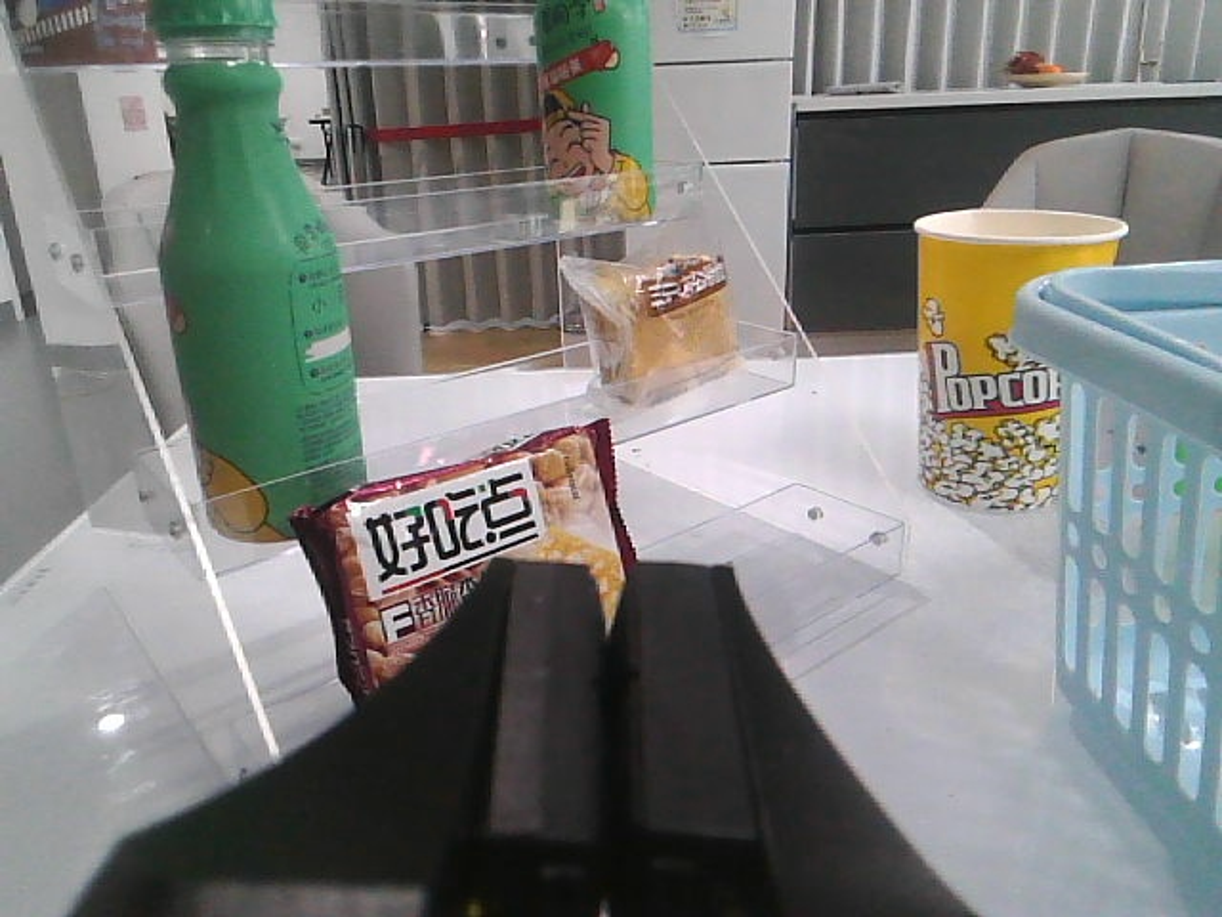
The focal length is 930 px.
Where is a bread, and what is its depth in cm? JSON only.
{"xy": [659, 327], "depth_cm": 48.3}
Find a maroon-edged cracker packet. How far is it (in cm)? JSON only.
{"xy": [470, 545], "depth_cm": 36.9}
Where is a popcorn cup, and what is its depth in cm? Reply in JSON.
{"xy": [993, 354], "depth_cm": 56.0}
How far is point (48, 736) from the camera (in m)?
0.426
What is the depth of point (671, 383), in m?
0.496
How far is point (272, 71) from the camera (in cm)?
34.3
